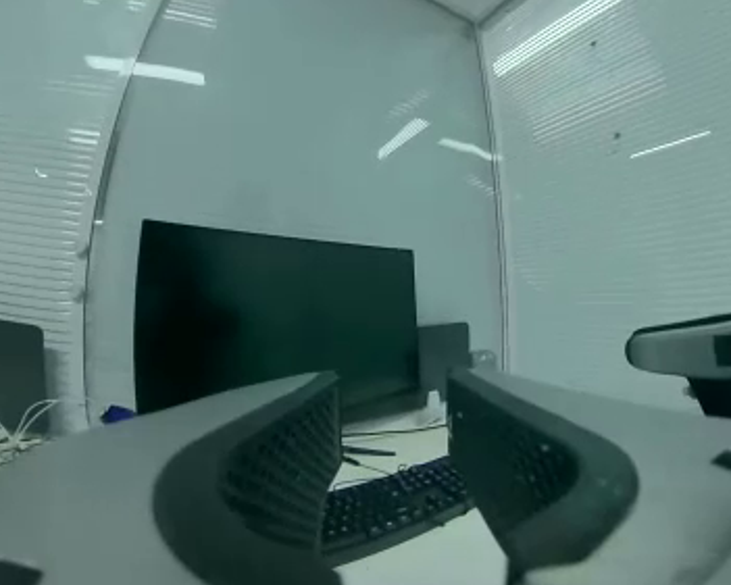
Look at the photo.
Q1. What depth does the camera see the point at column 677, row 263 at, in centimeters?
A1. 57.5 cm

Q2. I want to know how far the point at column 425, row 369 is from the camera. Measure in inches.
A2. 35.0 in

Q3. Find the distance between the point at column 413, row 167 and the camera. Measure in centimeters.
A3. 91.2 cm

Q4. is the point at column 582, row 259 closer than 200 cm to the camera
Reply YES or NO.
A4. YES

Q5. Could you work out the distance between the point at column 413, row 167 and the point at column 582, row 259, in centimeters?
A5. 59.8 cm

